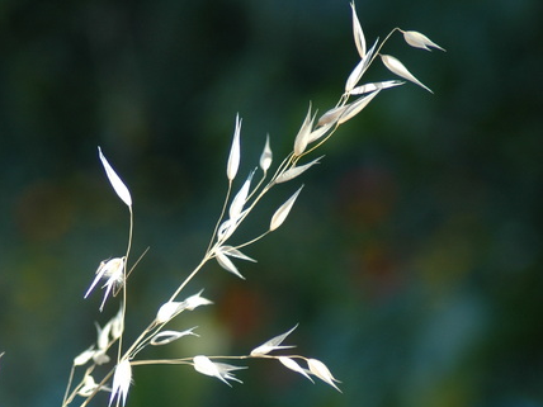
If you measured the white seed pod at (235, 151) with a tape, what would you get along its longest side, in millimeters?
10 millimeters
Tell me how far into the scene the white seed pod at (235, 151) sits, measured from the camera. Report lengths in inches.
8.0 inches
